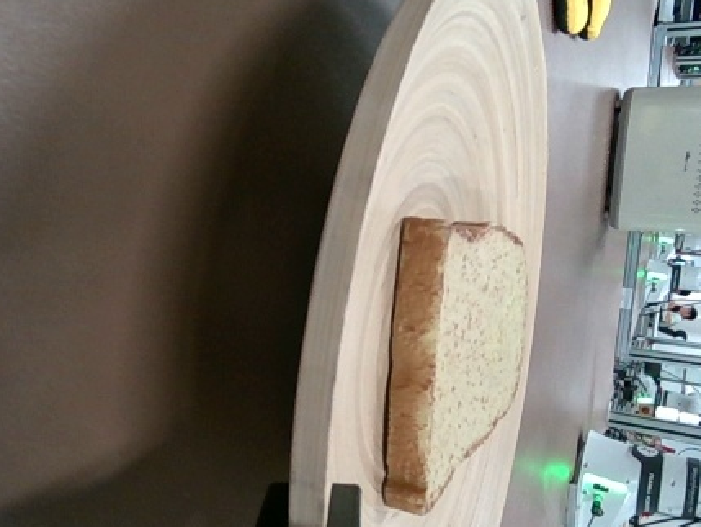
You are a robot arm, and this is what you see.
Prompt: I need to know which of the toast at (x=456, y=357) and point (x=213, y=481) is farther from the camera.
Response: The more distant is the toast at (x=456, y=357).

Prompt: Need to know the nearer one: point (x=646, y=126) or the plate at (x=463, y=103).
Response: It's the plate at (x=463, y=103).

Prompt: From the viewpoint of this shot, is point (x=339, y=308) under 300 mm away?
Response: Yep

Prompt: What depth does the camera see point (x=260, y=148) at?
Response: It's about 20.2 cm away.

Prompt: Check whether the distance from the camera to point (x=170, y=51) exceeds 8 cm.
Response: Yep

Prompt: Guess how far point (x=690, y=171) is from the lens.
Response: Looks like 106.0 cm.

